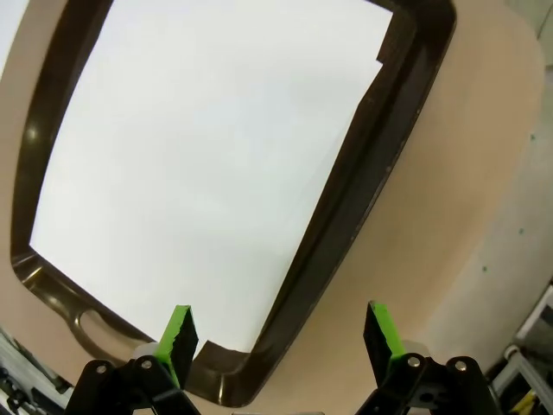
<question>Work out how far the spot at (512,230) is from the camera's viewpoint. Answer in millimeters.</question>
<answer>~1008 millimeters</answer>
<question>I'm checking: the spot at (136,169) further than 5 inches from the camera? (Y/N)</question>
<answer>Y</answer>
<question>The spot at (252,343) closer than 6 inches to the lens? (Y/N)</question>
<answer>N</answer>
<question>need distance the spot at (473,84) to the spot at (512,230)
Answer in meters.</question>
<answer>~1.153 meters</answer>
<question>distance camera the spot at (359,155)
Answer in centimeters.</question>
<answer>~21.3 centimeters</answer>
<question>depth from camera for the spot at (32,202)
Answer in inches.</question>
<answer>~9.6 inches</answer>
